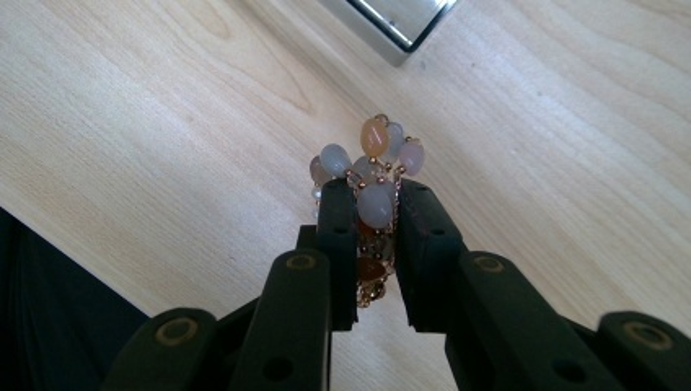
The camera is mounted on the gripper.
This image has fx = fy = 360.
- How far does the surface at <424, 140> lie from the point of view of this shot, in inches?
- about 6.4 inches
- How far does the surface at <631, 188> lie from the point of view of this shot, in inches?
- about 6.5 inches
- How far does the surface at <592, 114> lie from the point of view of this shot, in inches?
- about 6.3 inches
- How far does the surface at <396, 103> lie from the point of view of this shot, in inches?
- about 6.3 inches
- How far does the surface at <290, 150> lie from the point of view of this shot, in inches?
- about 6.5 inches
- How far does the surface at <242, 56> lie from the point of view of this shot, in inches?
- about 6.2 inches
